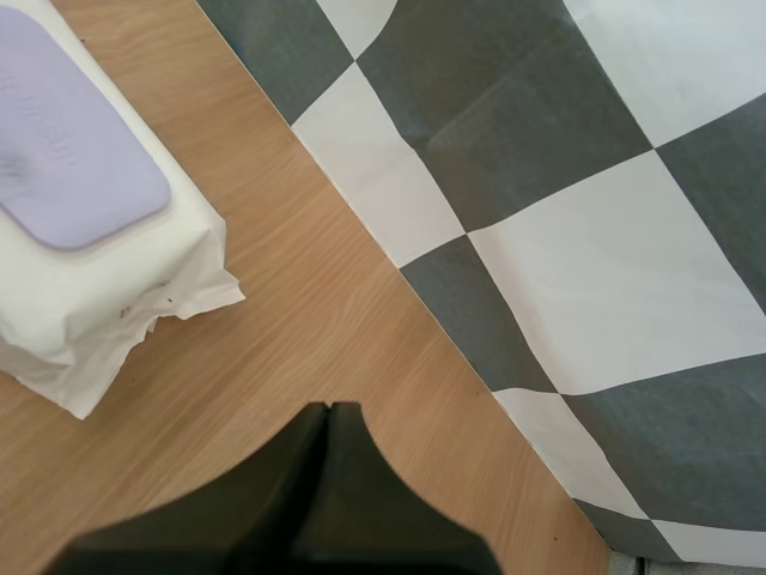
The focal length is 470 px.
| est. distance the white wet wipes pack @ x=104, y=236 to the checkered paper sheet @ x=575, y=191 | 10.0 inches |
